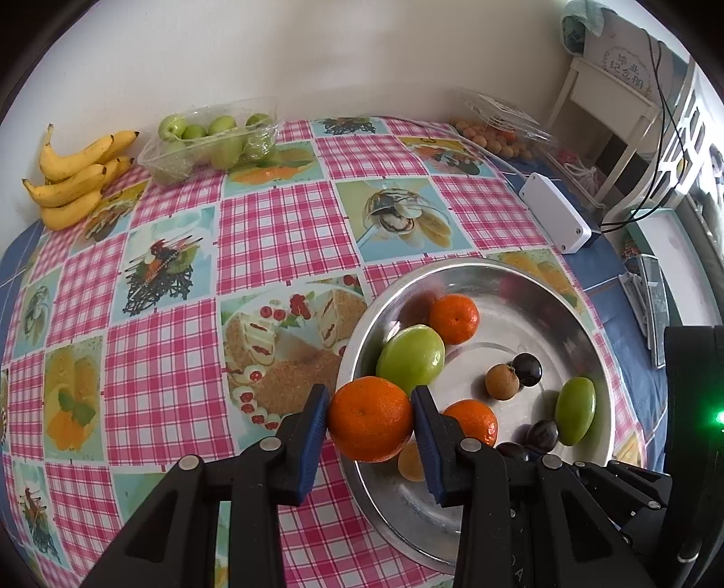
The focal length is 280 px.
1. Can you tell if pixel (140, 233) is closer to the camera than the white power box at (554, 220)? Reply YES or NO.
YES
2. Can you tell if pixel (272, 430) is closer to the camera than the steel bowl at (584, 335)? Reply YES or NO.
YES
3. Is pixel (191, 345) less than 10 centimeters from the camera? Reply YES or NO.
NO
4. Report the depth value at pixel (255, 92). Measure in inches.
Looks like 11.4 inches.
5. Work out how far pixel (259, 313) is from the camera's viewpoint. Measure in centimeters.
About 19.8 centimeters.
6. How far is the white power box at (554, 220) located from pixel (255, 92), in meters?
Estimated: 0.462 meters.
